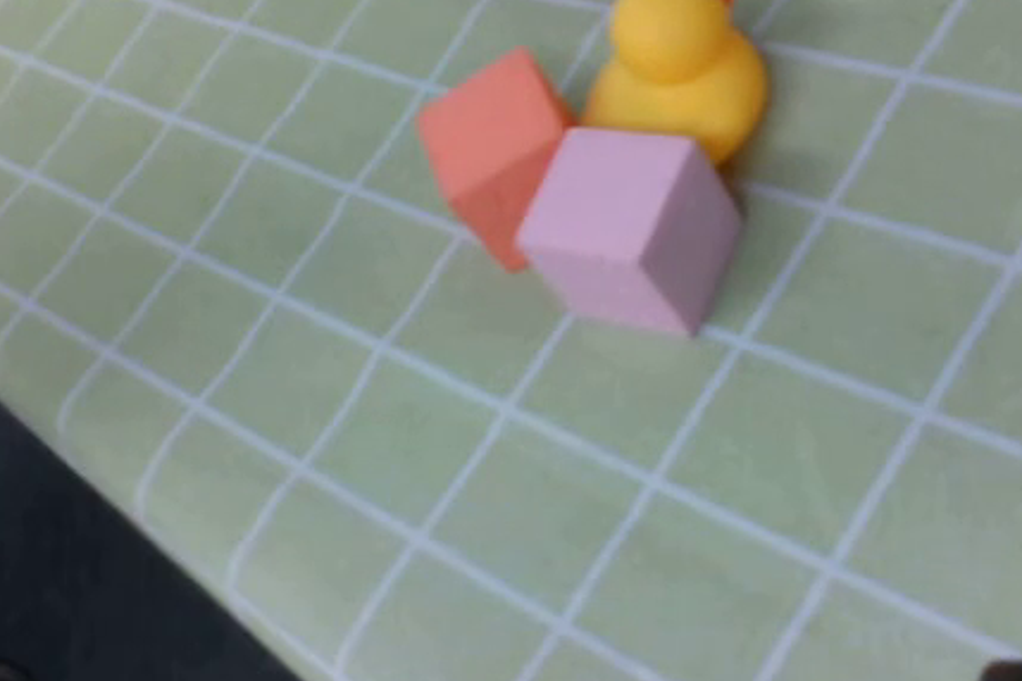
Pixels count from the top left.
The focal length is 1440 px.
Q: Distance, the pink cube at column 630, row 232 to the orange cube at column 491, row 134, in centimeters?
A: 6.0 cm
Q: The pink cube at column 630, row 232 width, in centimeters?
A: 4.9 cm
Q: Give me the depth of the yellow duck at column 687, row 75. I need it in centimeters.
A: 35.7 cm
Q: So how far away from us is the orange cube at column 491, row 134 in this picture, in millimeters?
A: 371 mm
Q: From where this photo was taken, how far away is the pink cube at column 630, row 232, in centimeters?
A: 32.9 cm
